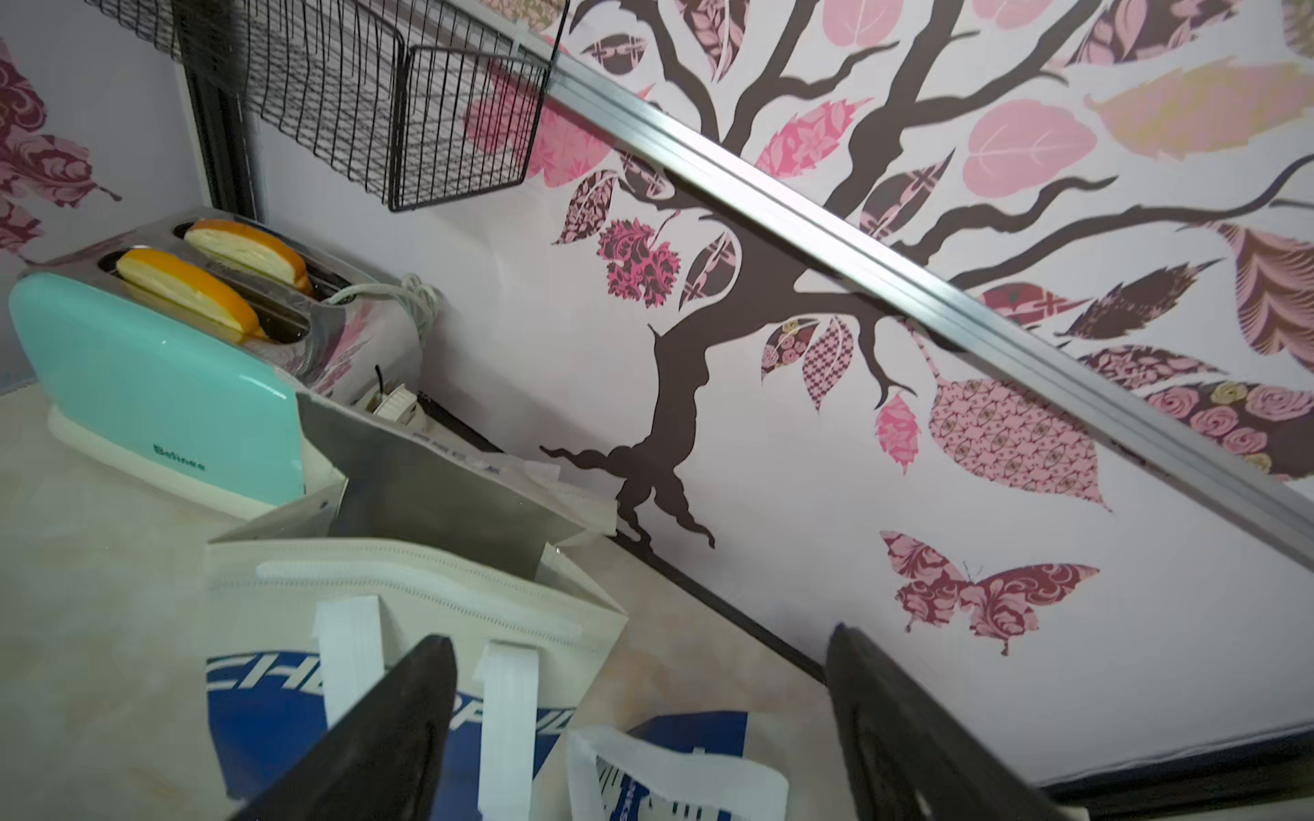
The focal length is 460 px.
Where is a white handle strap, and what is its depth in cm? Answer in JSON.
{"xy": [723, 782], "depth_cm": 25.1}
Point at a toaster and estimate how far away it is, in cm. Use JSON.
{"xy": [171, 395], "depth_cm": 36.1}
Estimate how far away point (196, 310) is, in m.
0.347
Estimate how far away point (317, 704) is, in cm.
26.0
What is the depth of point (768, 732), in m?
0.288
